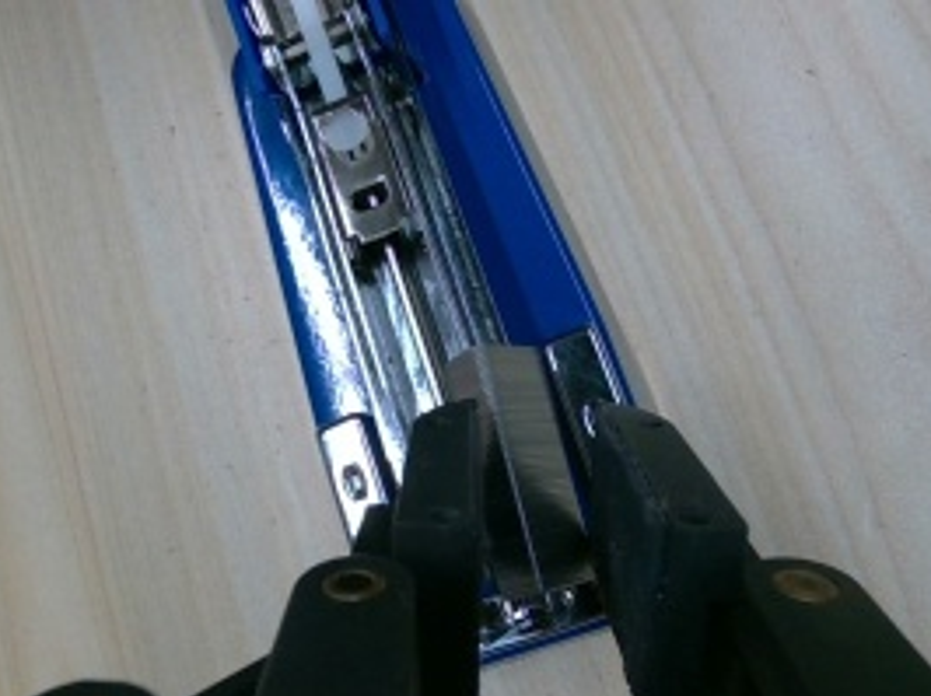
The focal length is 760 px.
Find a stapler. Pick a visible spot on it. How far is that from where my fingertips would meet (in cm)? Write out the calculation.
Where the fingertips would meet: pixel (531, 463), depth ≈ 11.2 cm
Stapler: pixel (439, 295), depth ≈ 12.5 cm
Forward = object depth - fingertip depth = 12.5 - 11.2 = 1.3 cm
Right of the fingertips ≈ -1.4 cm
Down from the fingertips ≈ -2.7 cm
Total distance = √(forward² + right² + down²) = √(1.3² + (-1.4)² + (-2.7)²) = 3.3 cm
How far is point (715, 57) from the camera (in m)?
0.146
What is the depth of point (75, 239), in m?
0.171
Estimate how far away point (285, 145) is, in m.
0.146
